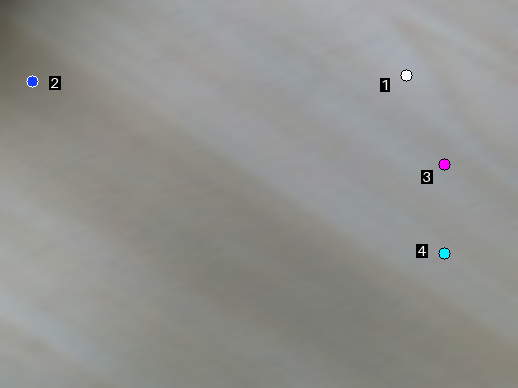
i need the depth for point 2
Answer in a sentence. The depth of point 2 is 19.0 centimetres.
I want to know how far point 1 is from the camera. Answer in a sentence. The scene depth at point 1 is 20.9 centimetres.
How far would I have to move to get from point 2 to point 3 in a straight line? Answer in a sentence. The segment joining point 2 and point 3 has a length of 14.0 centimetres.
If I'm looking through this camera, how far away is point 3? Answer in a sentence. Point 3 has a depth from the camera of 21.0 centimetres.
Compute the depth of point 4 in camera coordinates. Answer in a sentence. Point 4 is at a depth of 20.8 centimetres.
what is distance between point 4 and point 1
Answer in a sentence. In the real scene, point 4 and point 1 are separated by 6.1 centimetres, point to point.
